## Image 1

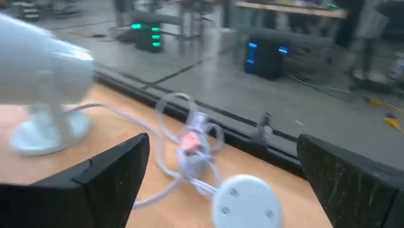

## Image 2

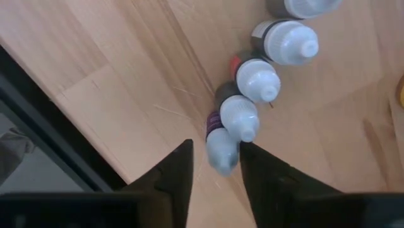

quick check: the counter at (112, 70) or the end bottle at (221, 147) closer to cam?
The end bottle
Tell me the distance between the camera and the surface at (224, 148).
Around 9.6 cm
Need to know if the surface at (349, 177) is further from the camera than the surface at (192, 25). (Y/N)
Y
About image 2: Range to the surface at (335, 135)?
Around 13.9 cm
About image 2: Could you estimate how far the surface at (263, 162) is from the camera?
Around 8.2 cm
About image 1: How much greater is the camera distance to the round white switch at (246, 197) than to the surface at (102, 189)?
Around 14.0 cm
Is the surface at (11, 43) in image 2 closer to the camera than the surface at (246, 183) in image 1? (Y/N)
Y
